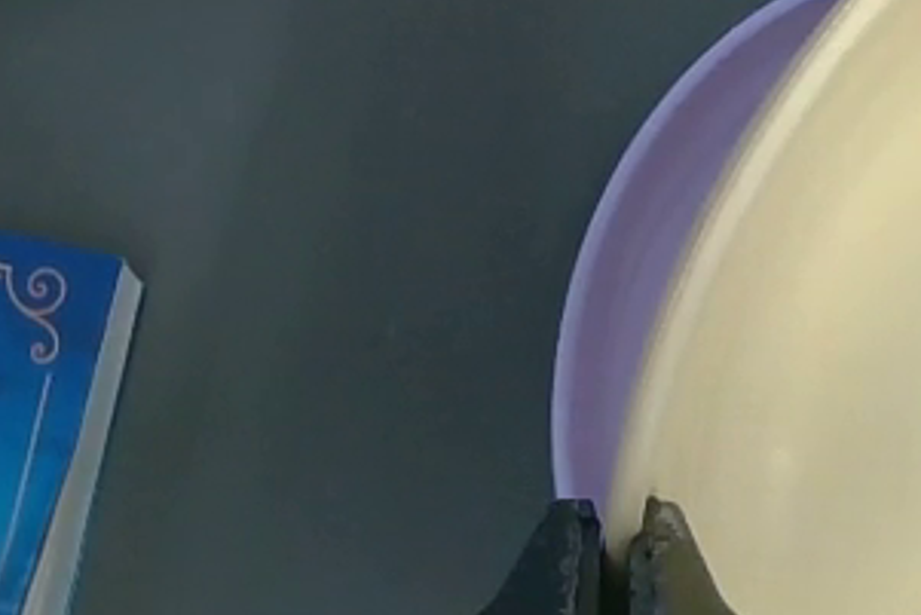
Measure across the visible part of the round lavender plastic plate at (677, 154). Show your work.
Actual span ≈ 10.0 cm
Edge pixels: (551, 456), (771, 2)
Span in pixels = sqrt((771 - 551)^2 + (456 - 2)^2) = 504 px
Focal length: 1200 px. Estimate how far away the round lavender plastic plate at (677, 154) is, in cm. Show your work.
Distance = focal length * actual span / span in pixels = 1200 * 10.0 / 504 = 23.8 cm
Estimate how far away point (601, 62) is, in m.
0.27
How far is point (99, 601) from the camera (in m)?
0.24
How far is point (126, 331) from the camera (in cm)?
24.2
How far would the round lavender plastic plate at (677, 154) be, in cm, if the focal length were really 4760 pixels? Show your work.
Distance = focal length * actual span / span in pixels = 4760 * 10.0 / 504 = 94.4 cm
